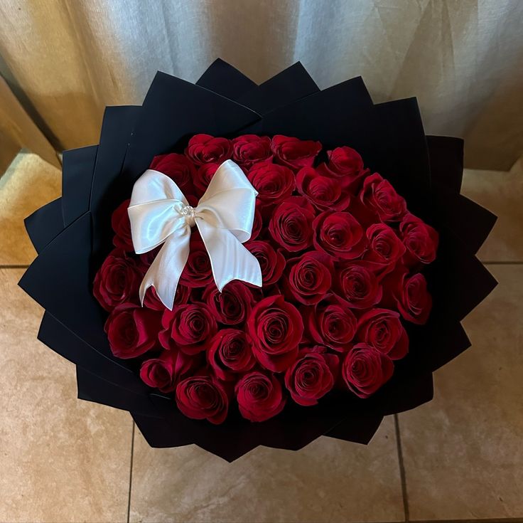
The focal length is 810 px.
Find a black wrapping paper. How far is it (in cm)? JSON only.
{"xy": [229, 117], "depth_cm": 91.5}
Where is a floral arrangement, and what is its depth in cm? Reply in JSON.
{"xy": [257, 262], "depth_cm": 80.6}
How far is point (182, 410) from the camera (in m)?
0.82
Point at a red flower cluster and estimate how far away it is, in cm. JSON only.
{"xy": [301, 294], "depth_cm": 81.3}
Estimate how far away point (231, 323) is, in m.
0.81
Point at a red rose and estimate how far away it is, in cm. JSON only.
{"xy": [275, 332], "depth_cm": 80.4}
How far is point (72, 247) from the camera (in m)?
0.85
